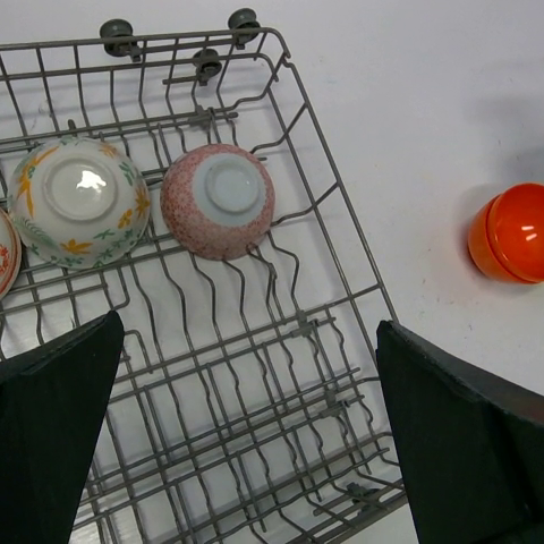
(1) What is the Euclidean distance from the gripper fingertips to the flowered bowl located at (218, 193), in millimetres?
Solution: approximately 264 millimetres
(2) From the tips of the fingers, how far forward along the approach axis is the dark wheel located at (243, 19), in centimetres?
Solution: approximately 37.2 centimetres
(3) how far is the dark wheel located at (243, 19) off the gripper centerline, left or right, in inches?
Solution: left by 0.8 inches
